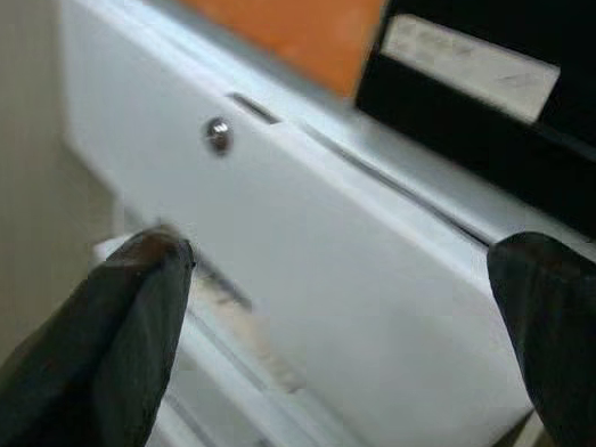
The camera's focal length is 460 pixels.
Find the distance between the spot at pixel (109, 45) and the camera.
29.4 centimeters
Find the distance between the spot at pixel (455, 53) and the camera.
16.3 centimeters
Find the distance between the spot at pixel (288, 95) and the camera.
23.3 centimeters
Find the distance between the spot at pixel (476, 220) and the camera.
19.2 centimeters
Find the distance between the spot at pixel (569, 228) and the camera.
16.3 centimeters
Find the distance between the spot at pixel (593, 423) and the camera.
6.8 centimeters
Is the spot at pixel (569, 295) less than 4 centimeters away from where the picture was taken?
No
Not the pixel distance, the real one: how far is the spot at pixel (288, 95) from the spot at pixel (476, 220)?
11.0 centimeters
